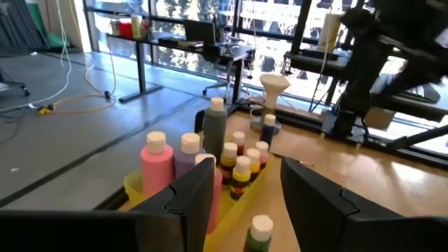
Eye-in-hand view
(1) sideways move needed to align with the yellow tray at pixel (226, 222)? Tell me briefly.
Solution: 10 mm to the left, roughly.
(2) Align with the green bottle at pixel (259, 238): left or right? Tell me briefly.
Solution: Right, I think.
